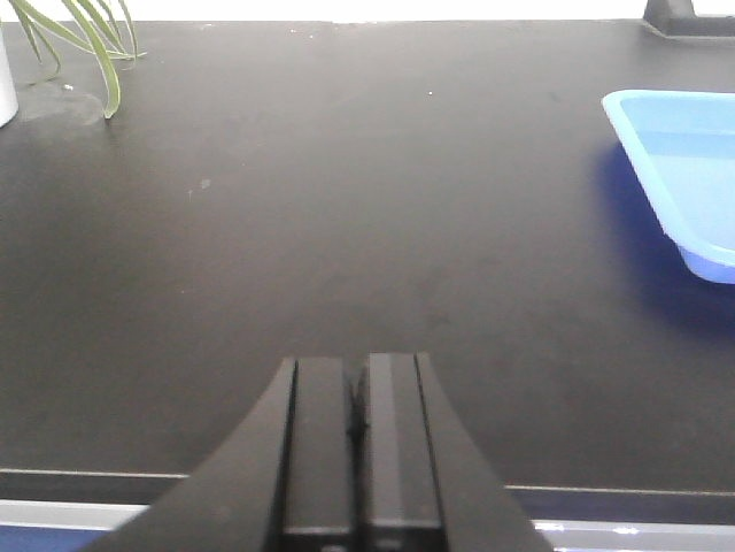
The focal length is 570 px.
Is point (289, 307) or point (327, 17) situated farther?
point (327, 17)

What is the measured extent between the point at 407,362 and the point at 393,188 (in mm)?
332

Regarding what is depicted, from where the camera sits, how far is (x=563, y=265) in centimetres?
35.1

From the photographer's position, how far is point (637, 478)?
0.237 metres

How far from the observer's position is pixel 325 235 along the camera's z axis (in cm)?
38.3

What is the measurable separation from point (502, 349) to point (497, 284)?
0.172 feet

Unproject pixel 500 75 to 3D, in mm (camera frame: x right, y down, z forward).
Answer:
(159, -193, 623)

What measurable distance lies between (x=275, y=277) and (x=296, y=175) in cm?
12.9

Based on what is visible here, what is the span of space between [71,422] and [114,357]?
0.041m

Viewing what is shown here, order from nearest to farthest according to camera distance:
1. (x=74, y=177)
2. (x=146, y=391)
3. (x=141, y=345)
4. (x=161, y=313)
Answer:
1. (x=146, y=391)
2. (x=141, y=345)
3. (x=161, y=313)
4. (x=74, y=177)

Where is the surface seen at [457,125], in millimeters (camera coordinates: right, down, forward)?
(94, -115, 520)

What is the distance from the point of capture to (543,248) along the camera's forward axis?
365 millimetres

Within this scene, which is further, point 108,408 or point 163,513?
point 108,408

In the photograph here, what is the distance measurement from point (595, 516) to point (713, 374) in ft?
0.331

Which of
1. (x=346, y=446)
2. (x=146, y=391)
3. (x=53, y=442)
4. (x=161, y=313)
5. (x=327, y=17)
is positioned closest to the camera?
(x=346, y=446)

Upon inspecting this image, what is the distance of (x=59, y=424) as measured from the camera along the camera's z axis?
263mm

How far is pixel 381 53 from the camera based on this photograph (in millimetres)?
691

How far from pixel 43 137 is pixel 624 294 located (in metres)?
0.489

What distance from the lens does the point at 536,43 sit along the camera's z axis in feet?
2.321

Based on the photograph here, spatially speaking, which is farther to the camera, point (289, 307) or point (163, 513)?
point (289, 307)

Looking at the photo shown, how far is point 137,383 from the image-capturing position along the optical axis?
28.2 cm

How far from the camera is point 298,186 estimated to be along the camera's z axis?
436mm

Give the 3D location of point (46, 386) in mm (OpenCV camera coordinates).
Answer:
(-151, 66, 281)
